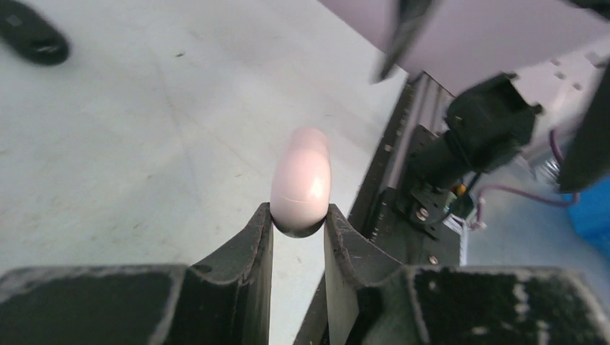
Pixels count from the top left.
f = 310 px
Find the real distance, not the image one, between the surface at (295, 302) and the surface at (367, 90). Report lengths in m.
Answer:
0.363
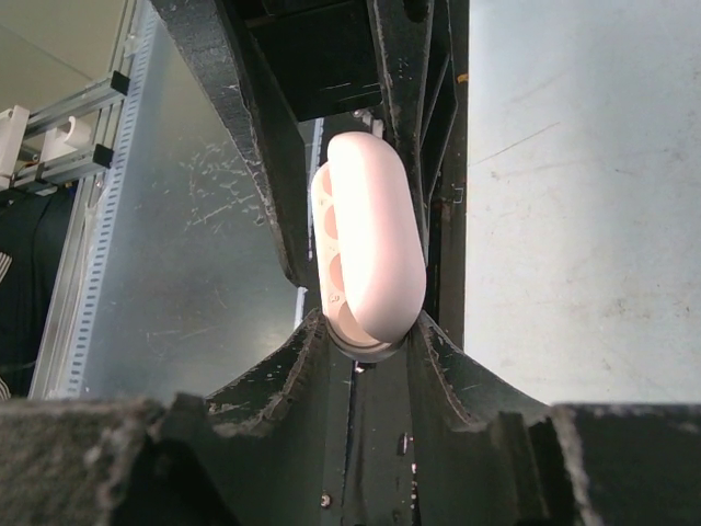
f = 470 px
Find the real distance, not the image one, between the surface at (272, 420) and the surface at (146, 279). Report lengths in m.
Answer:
0.567
